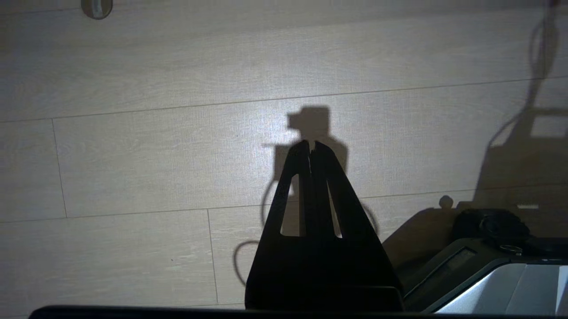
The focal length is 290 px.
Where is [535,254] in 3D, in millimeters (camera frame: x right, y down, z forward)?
(275, 99, 314)

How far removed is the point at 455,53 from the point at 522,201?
0.303 metres

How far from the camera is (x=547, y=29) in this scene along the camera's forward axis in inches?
19.94

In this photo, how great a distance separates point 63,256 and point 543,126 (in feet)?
3.116

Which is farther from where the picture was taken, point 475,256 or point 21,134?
point 21,134

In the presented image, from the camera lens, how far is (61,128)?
55.0 cm

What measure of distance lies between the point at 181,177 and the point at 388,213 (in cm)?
39.7

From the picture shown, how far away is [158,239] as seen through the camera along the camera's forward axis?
1.834 ft

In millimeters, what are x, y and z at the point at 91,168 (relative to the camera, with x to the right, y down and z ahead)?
(-373, 9, 553)

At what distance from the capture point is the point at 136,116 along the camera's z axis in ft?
1.775

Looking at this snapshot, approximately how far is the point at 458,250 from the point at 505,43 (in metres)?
0.399

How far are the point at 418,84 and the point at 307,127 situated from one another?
0.215 metres

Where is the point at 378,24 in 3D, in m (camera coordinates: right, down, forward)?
(0.168, -0.249, 0.514)

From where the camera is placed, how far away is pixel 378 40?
0.516m

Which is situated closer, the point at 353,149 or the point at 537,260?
the point at 537,260

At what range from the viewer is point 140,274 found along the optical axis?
1.861 feet

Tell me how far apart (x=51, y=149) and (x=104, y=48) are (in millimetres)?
222

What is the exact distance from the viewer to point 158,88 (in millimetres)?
535

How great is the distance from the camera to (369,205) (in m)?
0.542

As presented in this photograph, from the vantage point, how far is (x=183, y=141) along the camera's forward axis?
1.777 feet
